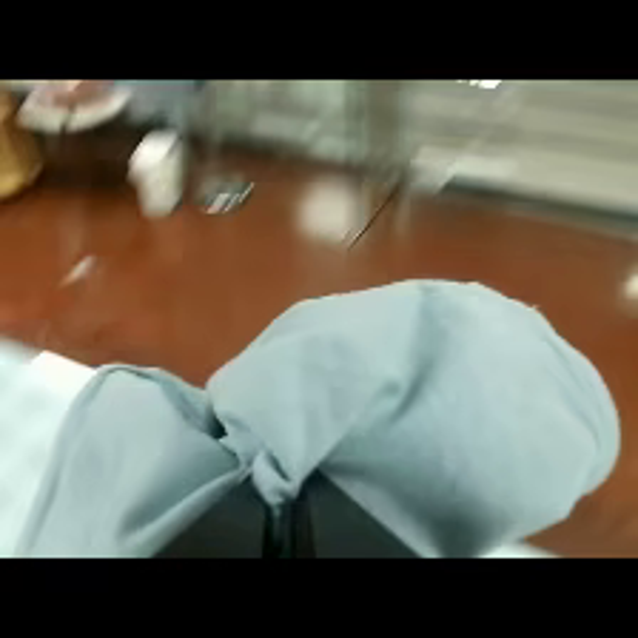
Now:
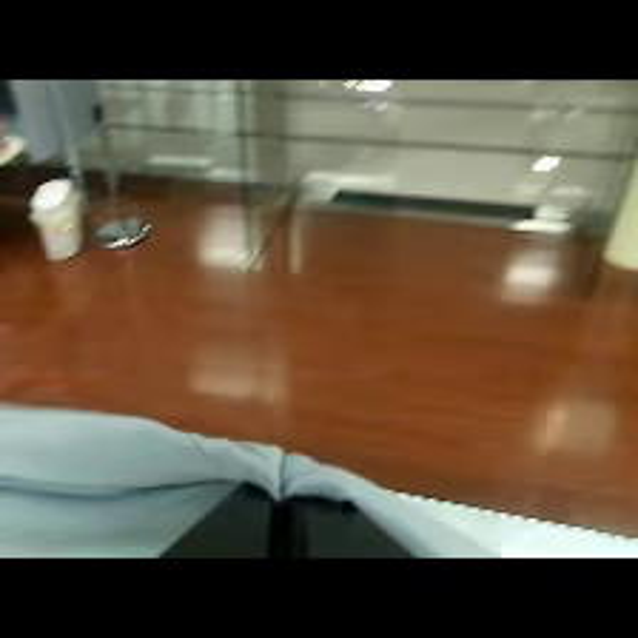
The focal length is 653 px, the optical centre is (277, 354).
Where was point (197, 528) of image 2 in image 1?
on the gripper
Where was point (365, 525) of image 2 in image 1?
on the gripper
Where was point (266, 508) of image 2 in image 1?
on the gripper
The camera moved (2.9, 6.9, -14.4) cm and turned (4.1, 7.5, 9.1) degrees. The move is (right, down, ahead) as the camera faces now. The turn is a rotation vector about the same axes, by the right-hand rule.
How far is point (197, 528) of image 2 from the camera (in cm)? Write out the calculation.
In image 1: it moves with the camera, so can't triangulate
Depth ≈ 14.4 cm
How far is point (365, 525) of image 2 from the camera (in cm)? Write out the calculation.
In image 1: it moves with the camera, so can't triangulate
Depth ≈ 14.7 cm
